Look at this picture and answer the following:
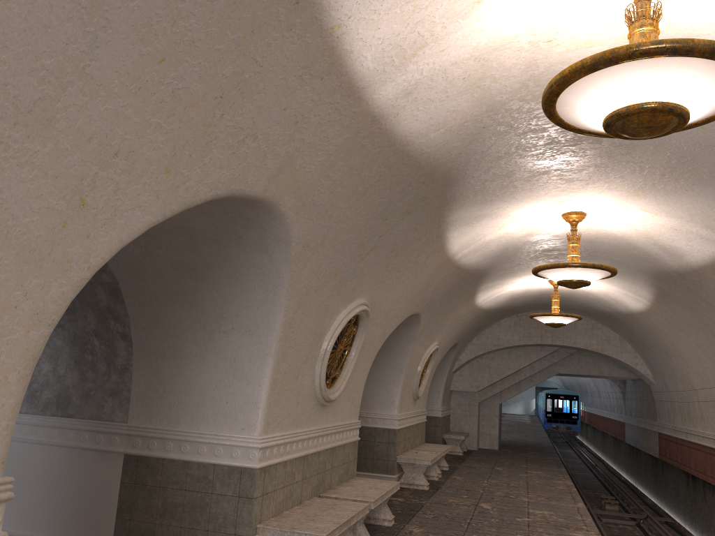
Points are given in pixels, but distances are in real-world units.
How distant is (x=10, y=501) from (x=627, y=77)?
240 inches

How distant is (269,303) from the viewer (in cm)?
513

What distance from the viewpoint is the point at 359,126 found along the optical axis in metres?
4.13

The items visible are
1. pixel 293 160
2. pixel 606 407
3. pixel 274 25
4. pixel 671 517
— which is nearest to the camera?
pixel 274 25

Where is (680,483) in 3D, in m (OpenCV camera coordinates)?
(7.53, 5.02, 14.44)

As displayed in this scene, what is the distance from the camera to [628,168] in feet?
20.1

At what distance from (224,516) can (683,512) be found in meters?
12.8

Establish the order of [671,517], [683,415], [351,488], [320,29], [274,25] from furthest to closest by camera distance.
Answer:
[671,517], [683,415], [351,488], [320,29], [274,25]

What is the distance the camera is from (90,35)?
7.50 ft

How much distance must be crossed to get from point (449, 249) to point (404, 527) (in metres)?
3.53

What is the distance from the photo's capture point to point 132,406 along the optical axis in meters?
5.59

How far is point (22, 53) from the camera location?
212 centimetres

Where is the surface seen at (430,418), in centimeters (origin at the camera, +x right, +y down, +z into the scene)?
(196, 404, 1661)

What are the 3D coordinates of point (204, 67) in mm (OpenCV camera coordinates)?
(-695, -910, 2808)

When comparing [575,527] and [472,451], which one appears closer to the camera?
[575,527]

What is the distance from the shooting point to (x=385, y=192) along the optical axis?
17.3 ft

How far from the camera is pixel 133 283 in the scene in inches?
212

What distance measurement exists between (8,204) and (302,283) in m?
3.00

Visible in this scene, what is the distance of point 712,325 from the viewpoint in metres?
9.66

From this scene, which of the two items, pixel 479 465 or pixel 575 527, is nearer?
pixel 575 527

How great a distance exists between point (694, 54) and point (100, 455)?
5427mm

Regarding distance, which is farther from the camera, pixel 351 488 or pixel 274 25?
pixel 351 488

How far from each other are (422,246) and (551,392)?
3349 centimetres
